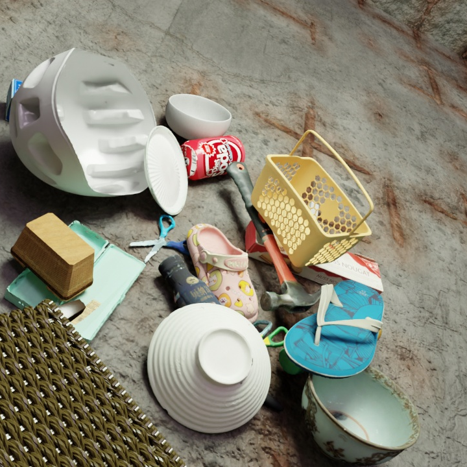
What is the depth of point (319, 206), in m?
0.920
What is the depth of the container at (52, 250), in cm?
80.6
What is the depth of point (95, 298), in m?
0.832
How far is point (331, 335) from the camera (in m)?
0.873
